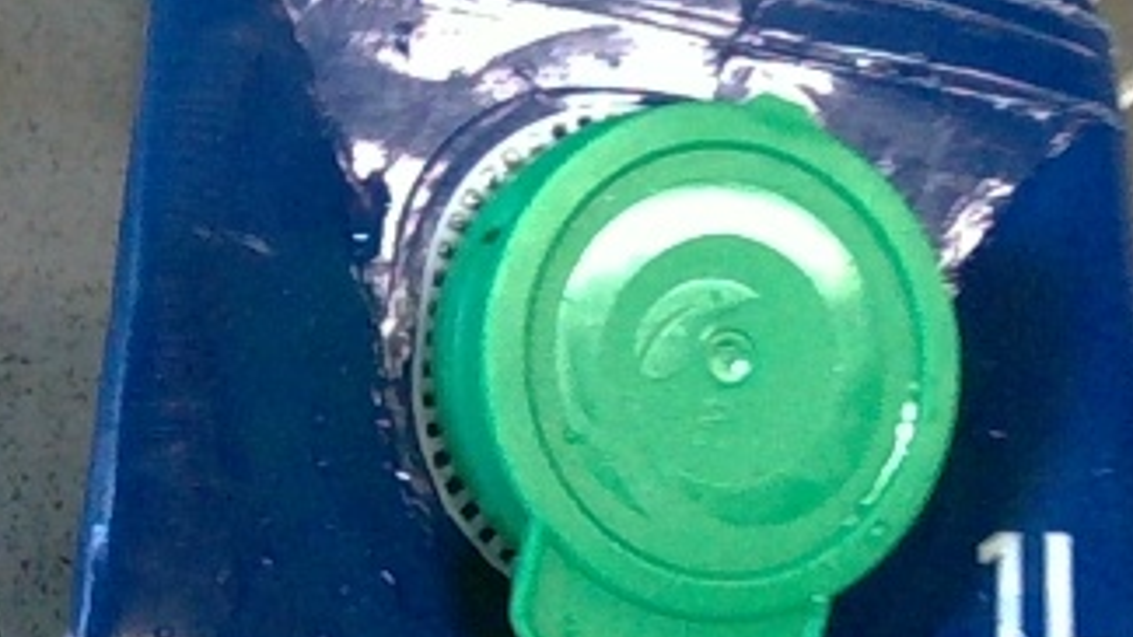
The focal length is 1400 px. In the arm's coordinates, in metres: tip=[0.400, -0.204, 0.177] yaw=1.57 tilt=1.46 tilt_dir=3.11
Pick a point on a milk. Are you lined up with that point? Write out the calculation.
Milk: pixel (631, 435)
Going straight down, the gripper lands at: (544, 534)
Offset right in the image ≈ -0.006 m (measured parallel to the ground, though from here the point appears right of the landing spot)
Offset up in the image ≈ -0.017 m (measured parallel to the ground, though from here the point appears above the landing spot)
Image right, in the arm's axes = (cos(yaw), sin(yaw)) = (cos(1.57), sin(1.57)) = (0.001, 1.000)
Image up, in the arm's axes = (-sin(yaw), cos(yaw)) = (-1.000, 0.001)
Move = offset right · image right + offset up · image up = -0.006 · (0.001, 1.000) + (-0.017) · (-1.000, 0.001) = (0.017, -0.006) m
Goal = tip + move = (0.400, -0.204) + (0.017, -0.006) = (0.417, -0.210) m
Length of the move = √(0.017² + (-0.006)²) = 0.018 m
Lined up (within 0.02 m)? 0.018 < 0.02, so yes
